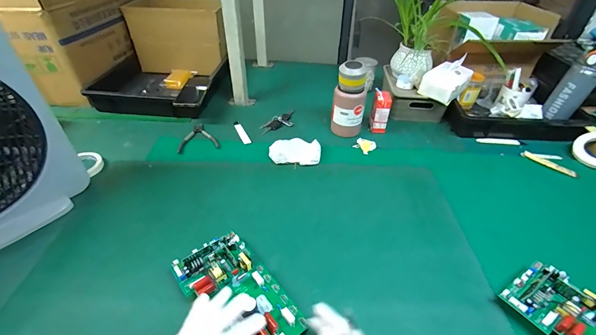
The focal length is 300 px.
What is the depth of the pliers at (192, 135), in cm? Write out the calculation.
Opposite edges: (177, 150), (219, 144)
Real size across the line of sight ≈ 12.7 cm
Size in the image = sqrt((219 - 177)^2 + (150 - 144)^2) = 42 px
Depth = focal length * real size / size in the image = 300 * 12.7 / 42 = 90.7 cm
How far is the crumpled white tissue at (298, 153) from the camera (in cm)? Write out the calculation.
Opposite edges: (268, 150), (321, 152)
Real size across the line of sight ≈ 14.2 cm
Size in the image = sqrt((321 - 268)^2 + (152 - 150)^2) = 53 px
Depth = focal length * real size / size in the image = 300 * 14.2 / 53 = 80.4 cm
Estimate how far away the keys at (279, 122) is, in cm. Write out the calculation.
Opposite edges: (262, 134), (294, 110)
Real size across the line of sight ≈ 12.6 cm
Size in the image = sqrt((294 - 262)^2 + (134 - 110)^2) = 40 px
Depth = focal length * real size / size in the image = 300 * 12.6 / 40 = 94.5 cm
